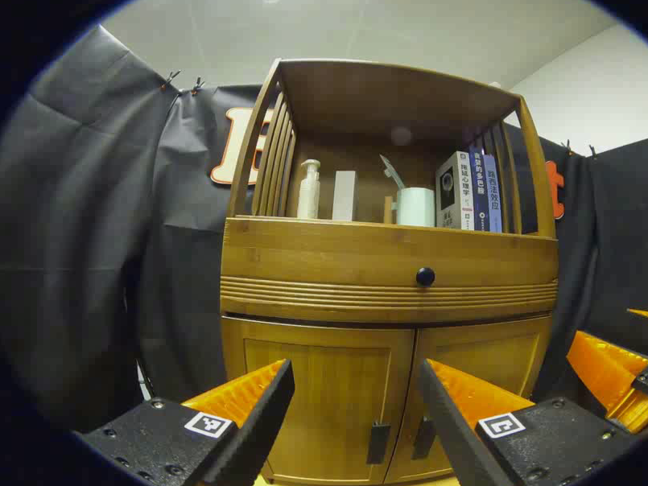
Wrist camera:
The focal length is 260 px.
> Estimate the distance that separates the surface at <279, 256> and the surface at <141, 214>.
About 55.4 cm.
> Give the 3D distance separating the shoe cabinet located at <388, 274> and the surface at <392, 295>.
Around 3.3 cm.
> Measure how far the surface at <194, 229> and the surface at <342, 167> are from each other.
~49.9 cm
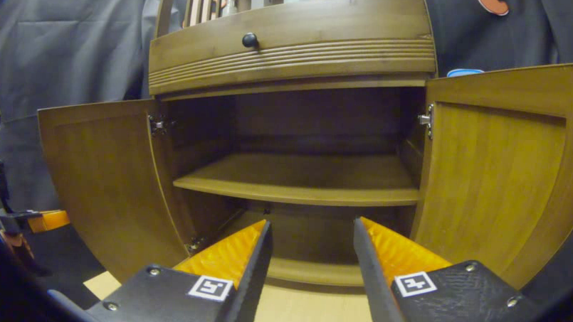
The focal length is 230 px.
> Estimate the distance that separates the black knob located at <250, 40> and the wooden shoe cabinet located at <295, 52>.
About 7.8 cm.
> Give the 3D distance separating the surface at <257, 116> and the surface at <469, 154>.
Around 70.7 cm.
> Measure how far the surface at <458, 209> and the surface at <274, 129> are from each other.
~65.9 cm
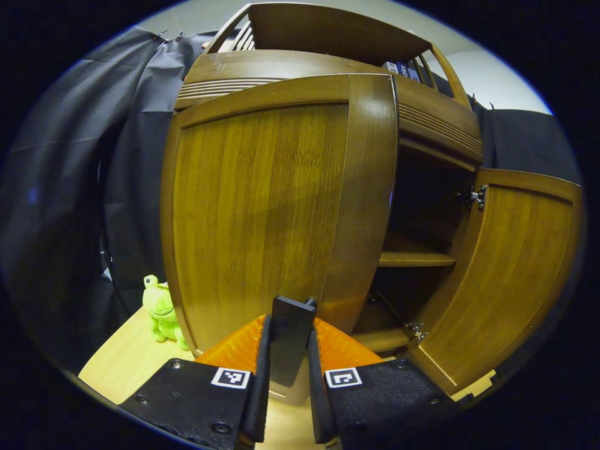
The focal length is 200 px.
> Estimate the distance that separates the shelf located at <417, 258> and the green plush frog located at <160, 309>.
About 56.0 cm.
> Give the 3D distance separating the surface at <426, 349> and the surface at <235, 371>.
Around 49.8 cm.
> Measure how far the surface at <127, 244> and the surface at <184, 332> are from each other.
~45.6 cm
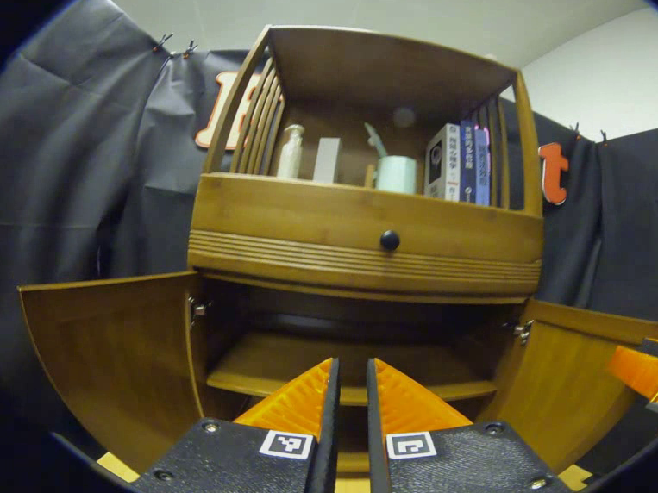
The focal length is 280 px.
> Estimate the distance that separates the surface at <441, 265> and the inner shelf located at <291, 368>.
About 37.5 cm.
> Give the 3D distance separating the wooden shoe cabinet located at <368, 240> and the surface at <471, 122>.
Around 48.3 cm.
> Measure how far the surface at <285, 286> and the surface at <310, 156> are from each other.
~50.7 cm
